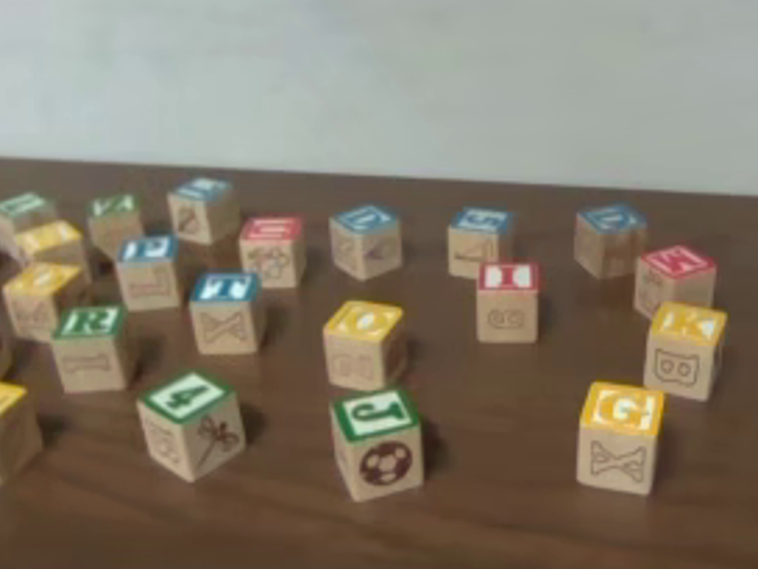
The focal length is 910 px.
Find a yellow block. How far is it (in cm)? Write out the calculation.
Position in the image: (620, 408)
Opposite edges: (586, 403), (660, 415)
Span in the image = sqrt((660 - 586)^2 + (415 - 403)^2) = 75 px
True span: about 2.9 cm
Distance = focal length * true span / span in the image = 910 * 2.9 / 75 = 35.2 cm
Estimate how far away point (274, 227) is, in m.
0.51
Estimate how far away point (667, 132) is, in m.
0.59
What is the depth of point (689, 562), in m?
0.33
